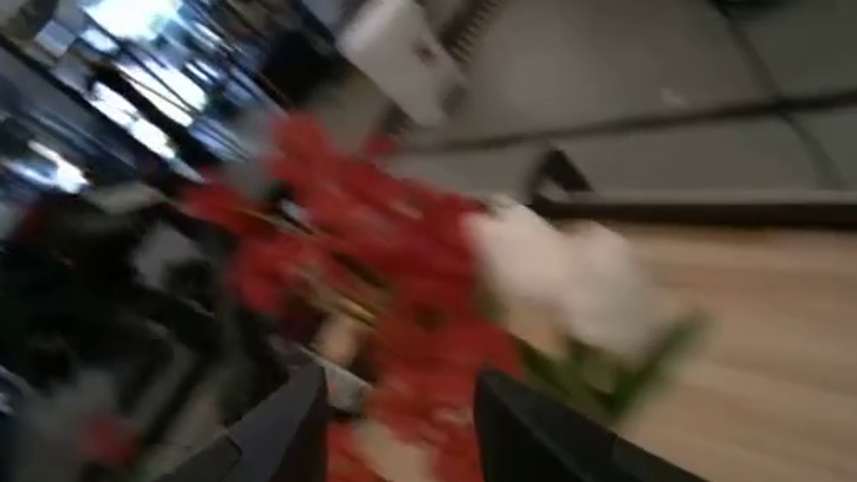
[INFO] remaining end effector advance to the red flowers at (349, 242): 12cm
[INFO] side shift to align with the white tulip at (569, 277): Right: 6cm
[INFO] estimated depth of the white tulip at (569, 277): 19cm
